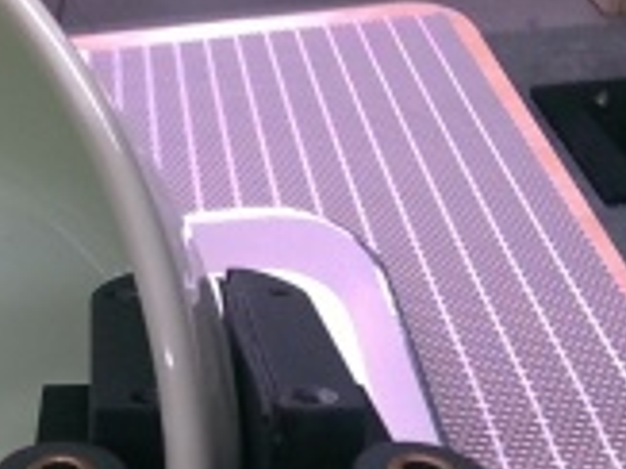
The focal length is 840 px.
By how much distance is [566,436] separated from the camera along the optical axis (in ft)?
0.722

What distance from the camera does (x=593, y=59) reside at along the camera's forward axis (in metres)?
1.620

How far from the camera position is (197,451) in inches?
2.78

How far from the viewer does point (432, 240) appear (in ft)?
0.890

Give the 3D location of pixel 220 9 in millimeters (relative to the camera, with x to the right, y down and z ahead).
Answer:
(-192, -455, 1727)

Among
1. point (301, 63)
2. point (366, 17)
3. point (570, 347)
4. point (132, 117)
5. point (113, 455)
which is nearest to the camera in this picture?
point (113, 455)

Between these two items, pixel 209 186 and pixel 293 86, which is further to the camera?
pixel 293 86

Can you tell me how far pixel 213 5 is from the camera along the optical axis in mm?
1737

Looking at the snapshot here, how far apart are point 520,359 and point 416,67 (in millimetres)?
146

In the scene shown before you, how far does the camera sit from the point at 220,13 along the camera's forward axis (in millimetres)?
1717

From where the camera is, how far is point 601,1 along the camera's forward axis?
177.6 centimetres

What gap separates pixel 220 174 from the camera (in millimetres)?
292

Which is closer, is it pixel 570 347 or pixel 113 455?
pixel 113 455

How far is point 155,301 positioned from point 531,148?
253 millimetres

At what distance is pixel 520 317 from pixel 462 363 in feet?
0.081

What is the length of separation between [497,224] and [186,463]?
0.718ft

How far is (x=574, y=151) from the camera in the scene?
54.59 inches

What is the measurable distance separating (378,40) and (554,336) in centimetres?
16.1

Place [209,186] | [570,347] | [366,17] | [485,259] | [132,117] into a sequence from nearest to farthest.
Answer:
[570,347], [485,259], [209,186], [132,117], [366,17]

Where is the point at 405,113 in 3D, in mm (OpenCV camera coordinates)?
(31, -43, 321)

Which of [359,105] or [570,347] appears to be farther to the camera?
[359,105]

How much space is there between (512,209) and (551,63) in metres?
1.399

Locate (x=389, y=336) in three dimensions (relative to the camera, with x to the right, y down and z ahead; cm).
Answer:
(1.8, 2.6, 22.1)
